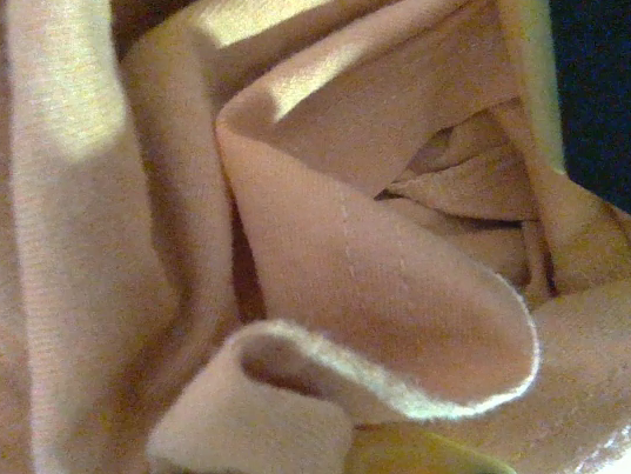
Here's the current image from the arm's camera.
- Give me the range from the camera to the spot at x=561, y=465.
- Roughly 3.8 inches
- From this vantage point, how far off is the spot at x=214, y=127?
- Roughly 3.7 inches
- 5 inches: is the spot at x=54, y=249 farther than that from the camera? Return a boolean.
- False
- I'd like to know the distance between the spot at x=230, y=19 and the spot at x=116, y=102.
- Roughly 1.1 inches
- Could you check which is nearer to the camera, the spot at x=54, y=302 or the spot at x=378, y=180?
- The spot at x=54, y=302
- Estimate how far the spot at x=54, y=302 lies from the spot at x=561, y=465 in the physical scene.
- Roughly 4.2 inches
- What's the camera's distance to the spot at x=116, y=102?
- Roughly 3.4 inches
- Find the distance between the spot at x=230, y=19 and the camera.
- Roughly 3.7 inches
